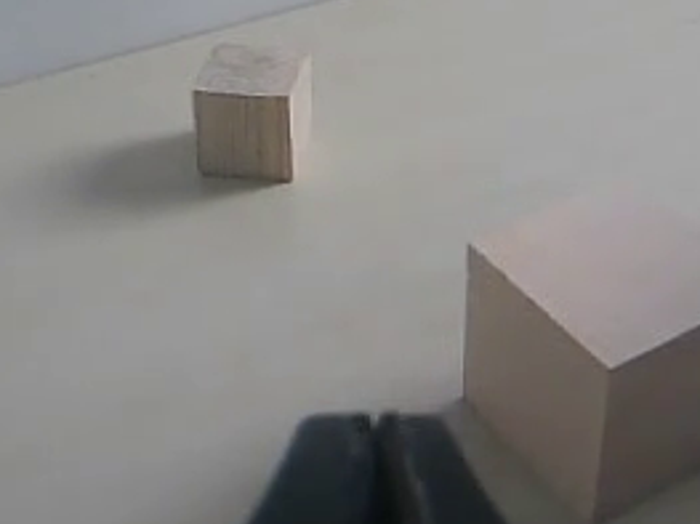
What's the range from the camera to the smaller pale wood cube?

63.5 cm.

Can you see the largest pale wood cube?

Yes.

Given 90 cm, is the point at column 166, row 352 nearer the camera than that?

Yes.

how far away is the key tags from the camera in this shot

No key tags visible.

